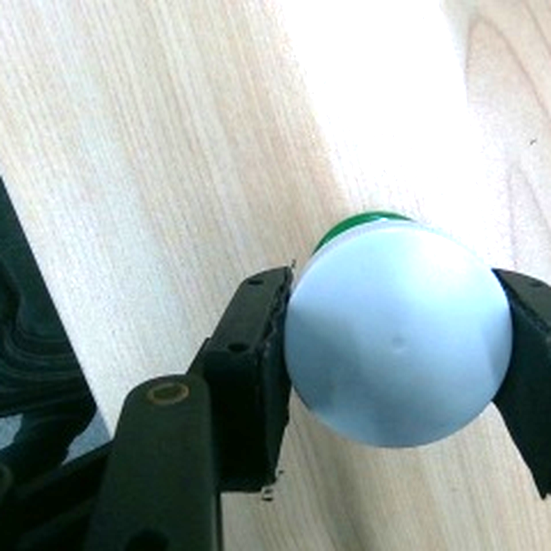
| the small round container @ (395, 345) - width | 3.9 centimeters. |
